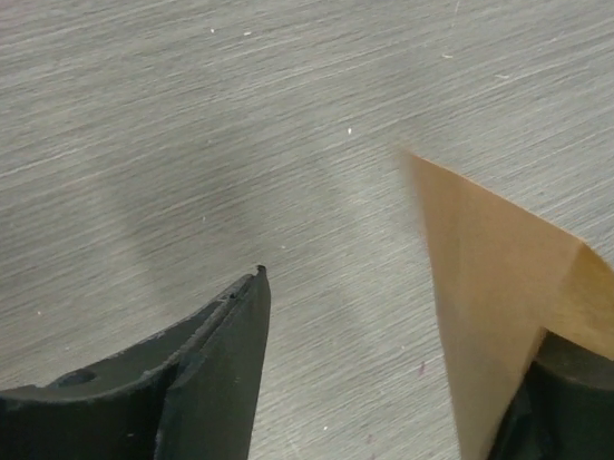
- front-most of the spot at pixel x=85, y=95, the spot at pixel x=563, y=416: the spot at pixel x=563, y=416
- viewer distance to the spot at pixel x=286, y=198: 33 cm
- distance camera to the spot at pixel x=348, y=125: 33 cm
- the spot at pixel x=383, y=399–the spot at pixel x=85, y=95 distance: 28 cm
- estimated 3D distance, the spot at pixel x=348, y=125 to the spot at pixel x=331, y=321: 14 cm
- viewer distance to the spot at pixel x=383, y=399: 34 cm
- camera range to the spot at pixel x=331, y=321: 33 cm
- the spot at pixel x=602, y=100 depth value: 37 cm
